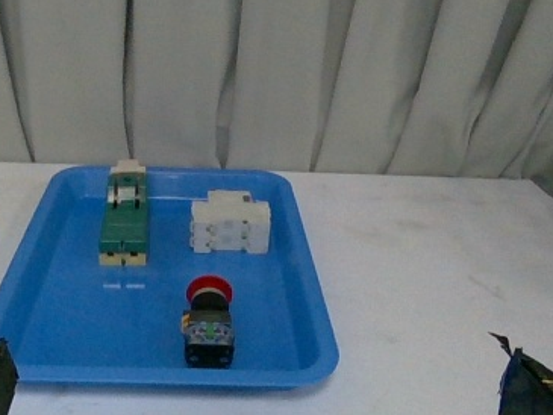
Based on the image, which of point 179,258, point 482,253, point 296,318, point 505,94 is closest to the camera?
point 296,318

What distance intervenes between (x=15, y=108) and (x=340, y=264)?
0.41 metres

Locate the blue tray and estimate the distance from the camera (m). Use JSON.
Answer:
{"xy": [73, 318], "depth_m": 0.483}

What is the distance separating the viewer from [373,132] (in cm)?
74.1

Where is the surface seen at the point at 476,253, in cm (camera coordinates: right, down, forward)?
(20.0, 4.7, 64.1)

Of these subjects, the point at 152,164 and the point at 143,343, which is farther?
the point at 152,164

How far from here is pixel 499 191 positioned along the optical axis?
768mm

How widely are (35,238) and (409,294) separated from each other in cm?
34.3

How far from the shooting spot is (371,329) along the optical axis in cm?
51.6

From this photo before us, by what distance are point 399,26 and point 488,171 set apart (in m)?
0.23

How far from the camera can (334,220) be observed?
2.202ft

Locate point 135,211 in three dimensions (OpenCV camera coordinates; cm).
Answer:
(-14.0, 0.4, 58.9)

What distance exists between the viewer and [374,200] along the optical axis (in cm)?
71.9

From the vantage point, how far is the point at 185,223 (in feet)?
2.08

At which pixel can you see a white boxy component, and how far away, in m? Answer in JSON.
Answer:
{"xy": [229, 221], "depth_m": 0.578}

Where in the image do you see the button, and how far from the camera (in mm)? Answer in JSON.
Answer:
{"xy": [211, 321], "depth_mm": 452}

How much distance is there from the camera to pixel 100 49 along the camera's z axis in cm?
63.7

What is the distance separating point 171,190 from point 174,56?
0.15 meters

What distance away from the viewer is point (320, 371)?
0.42 m

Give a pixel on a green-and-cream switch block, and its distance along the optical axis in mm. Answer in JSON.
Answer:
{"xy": [123, 224], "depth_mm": 566}

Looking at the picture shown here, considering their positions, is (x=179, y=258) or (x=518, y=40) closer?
(x=179, y=258)
